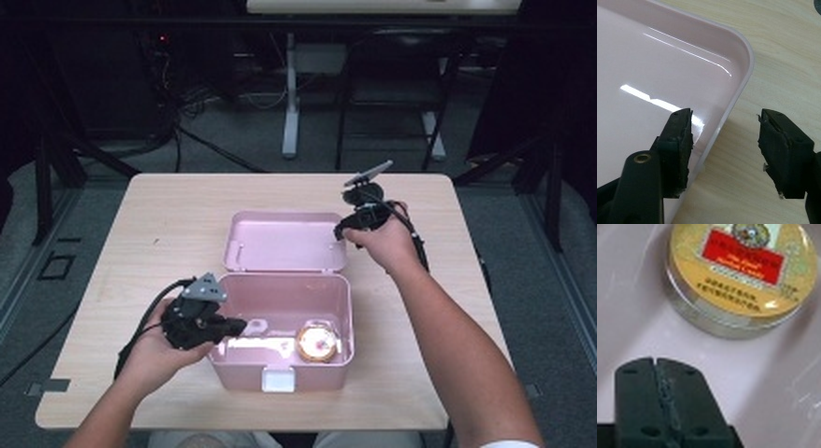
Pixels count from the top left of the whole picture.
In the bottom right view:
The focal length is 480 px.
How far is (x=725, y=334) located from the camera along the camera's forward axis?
0.230 meters

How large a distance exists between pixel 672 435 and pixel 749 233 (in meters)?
0.162

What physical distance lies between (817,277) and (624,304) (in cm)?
10.3

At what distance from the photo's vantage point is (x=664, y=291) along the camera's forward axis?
0.777 ft

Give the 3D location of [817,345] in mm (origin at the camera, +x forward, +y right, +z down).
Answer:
(247, 51, 5)

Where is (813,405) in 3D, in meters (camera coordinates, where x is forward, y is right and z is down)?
(0.231, 0.047, 0.032)

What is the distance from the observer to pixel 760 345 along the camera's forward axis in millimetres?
238

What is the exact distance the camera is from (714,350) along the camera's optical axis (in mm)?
231

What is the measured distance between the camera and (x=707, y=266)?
21.9 centimetres

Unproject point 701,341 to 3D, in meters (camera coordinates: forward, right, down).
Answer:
(0.231, -0.004, 0.003)

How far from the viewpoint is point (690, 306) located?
0.728ft

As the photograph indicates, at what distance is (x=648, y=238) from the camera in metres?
0.249

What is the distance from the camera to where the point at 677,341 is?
0.747 ft

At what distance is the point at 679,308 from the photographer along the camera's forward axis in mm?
229

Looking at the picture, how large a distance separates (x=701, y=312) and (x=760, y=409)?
0.168 feet
